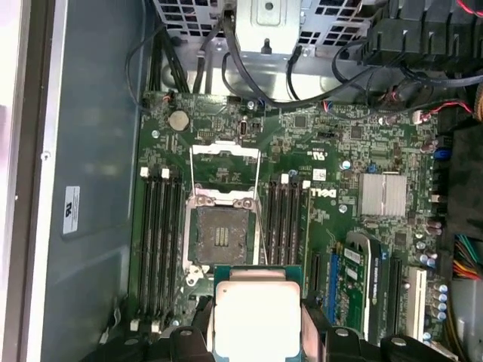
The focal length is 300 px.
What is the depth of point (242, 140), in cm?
30.5
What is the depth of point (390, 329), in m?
0.298
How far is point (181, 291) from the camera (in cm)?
30.1
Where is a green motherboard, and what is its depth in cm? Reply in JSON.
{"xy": [245, 182], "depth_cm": 30.4}
